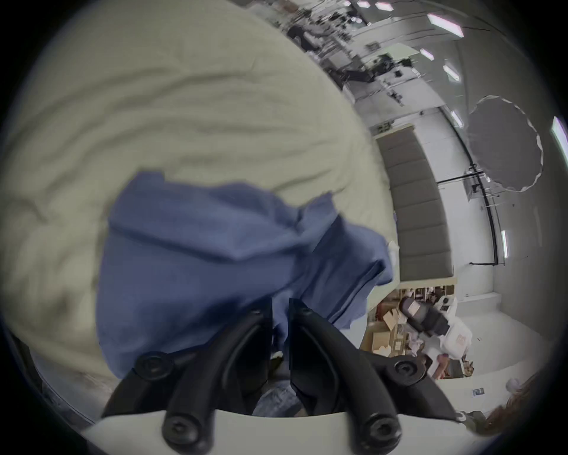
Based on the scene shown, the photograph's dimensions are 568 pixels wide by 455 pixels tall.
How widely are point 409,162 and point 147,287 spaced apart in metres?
1.381

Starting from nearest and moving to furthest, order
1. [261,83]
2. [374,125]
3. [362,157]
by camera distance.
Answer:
[261,83] < [362,157] < [374,125]

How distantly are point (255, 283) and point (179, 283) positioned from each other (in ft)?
0.201

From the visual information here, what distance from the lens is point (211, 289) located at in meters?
0.112

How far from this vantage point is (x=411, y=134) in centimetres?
90.7

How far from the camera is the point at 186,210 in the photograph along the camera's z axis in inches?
4.54

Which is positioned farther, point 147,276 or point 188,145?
point 188,145

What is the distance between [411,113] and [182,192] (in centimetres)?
321.1

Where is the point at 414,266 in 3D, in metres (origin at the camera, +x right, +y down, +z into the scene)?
(0.799, 0.232, 0.808)

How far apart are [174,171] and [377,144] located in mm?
1381

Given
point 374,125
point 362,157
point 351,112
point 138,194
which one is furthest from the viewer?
point 374,125

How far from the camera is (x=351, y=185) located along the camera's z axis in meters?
0.395

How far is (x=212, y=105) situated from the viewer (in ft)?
0.498

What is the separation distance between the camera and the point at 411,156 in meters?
0.901

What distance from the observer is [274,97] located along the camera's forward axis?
0.241 meters

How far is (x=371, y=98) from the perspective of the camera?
2384 mm

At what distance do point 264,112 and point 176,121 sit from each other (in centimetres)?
13.8

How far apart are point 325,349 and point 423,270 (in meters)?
1.095

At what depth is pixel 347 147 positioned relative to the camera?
450mm

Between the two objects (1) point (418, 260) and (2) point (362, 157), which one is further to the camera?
(1) point (418, 260)

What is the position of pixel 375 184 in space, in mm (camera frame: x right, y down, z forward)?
(372, -177, 607)

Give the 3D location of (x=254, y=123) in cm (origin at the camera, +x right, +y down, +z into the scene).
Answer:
(-4.0, -14.1, 19.5)
